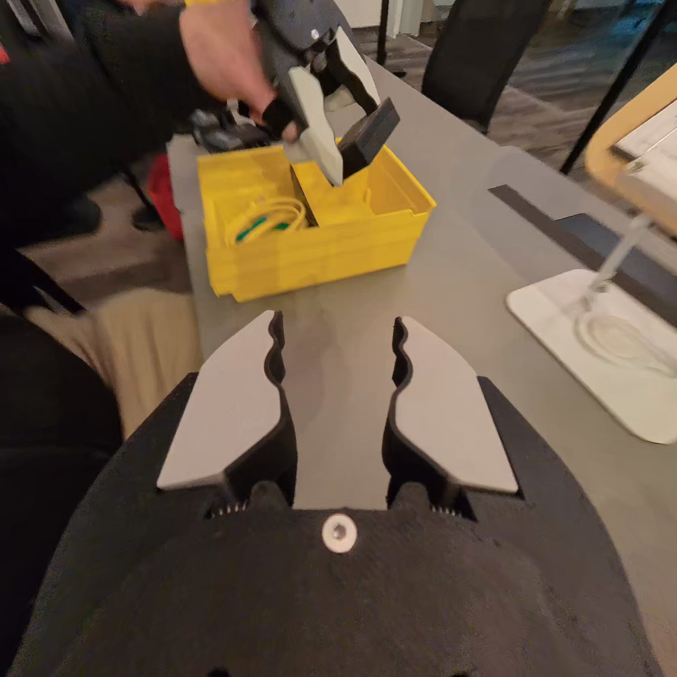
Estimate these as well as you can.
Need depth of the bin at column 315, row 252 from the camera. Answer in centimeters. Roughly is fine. 36
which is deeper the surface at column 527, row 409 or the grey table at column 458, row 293 grey table at column 458, row 293
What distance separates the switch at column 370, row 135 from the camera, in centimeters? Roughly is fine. 26
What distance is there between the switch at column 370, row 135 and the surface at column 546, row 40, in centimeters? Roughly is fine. 583
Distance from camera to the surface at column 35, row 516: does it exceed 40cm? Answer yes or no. No.
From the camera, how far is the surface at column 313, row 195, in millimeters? 507
